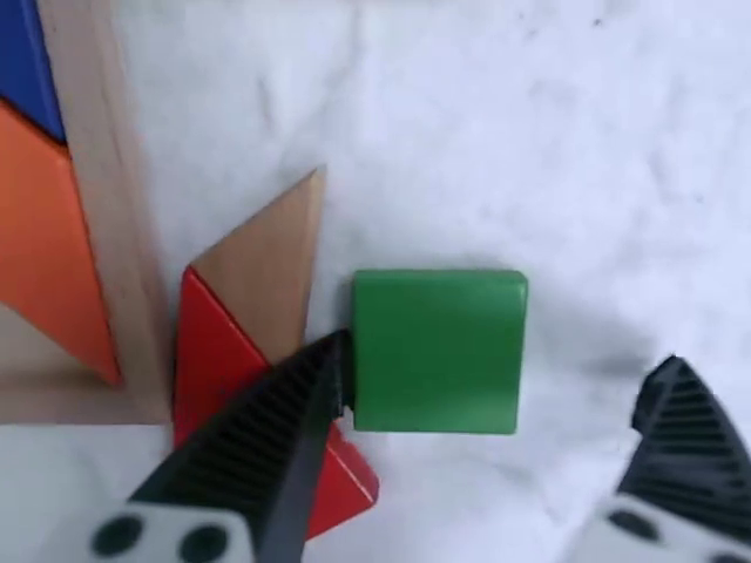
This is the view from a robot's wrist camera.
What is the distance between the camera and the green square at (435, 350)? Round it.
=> 10 centimeters.
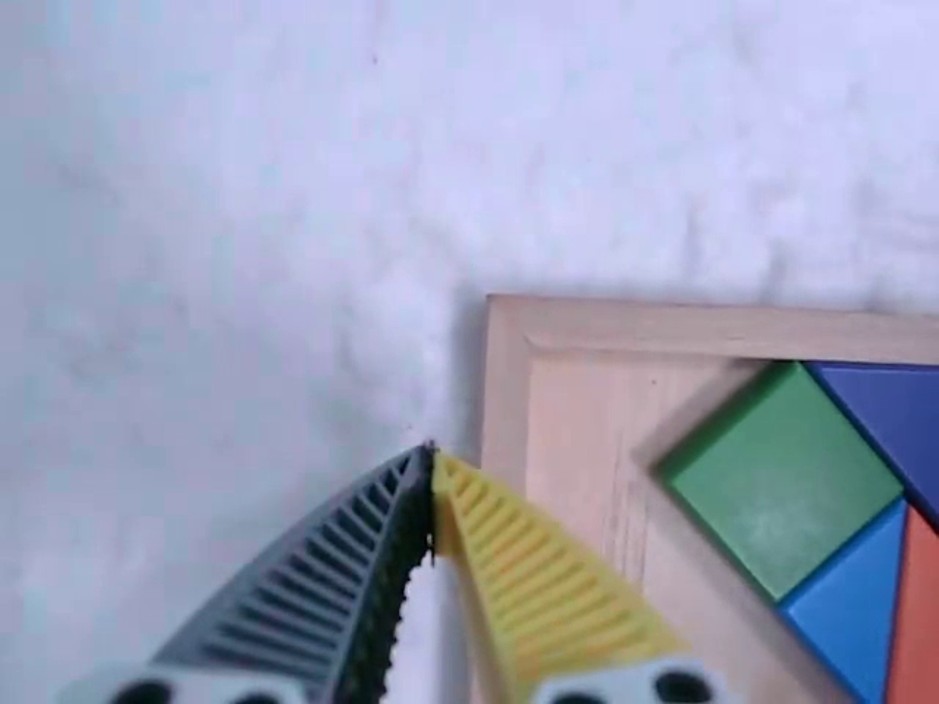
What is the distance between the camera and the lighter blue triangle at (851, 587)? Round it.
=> 12 centimeters.
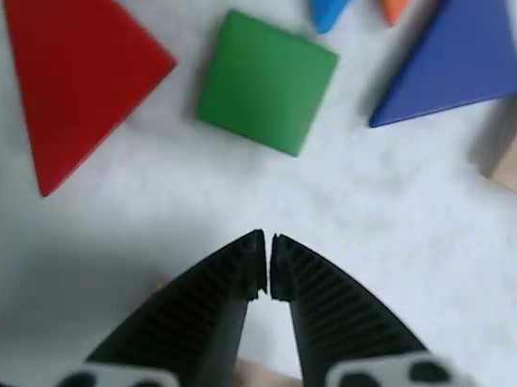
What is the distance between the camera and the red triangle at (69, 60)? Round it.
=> 13 centimeters.
